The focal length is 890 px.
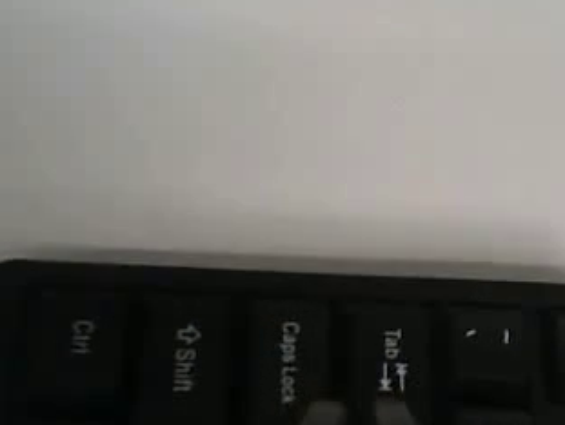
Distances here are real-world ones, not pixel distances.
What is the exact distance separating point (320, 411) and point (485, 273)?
0.316 feet

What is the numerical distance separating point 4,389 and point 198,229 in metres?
0.05

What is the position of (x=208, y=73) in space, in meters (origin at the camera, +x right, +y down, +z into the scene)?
(-0.017, -0.032, 0.212)

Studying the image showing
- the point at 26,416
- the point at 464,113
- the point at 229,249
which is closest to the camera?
the point at 26,416

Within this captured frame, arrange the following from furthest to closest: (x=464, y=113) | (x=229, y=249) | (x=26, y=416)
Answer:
(x=464, y=113) → (x=229, y=249) → (x=26, y=416)

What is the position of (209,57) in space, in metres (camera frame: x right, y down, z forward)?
(-0.017, -0.036, 0.214)

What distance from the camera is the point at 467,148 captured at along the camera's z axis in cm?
21.1

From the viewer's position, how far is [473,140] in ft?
0.69

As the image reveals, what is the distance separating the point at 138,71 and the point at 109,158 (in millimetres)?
23

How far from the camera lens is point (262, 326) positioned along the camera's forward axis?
0.17 metres

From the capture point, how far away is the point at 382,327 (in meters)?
0.17

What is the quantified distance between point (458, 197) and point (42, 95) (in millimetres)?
96

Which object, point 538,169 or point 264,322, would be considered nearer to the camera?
point 264,322

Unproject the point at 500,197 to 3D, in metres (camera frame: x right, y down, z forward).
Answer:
(0.051, -0.004, 0.206)

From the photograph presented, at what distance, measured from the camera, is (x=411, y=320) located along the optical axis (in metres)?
0.17

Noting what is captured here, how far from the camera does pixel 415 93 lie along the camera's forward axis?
216 mm

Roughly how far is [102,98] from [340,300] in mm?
75

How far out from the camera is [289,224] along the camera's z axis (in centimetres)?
19.9

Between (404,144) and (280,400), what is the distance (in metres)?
0.08

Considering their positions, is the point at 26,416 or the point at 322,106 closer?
the point at 26,416

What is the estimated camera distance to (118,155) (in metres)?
0.20

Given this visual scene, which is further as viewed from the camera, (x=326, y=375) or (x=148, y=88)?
(x=148, y=88)

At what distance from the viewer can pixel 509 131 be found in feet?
0.70
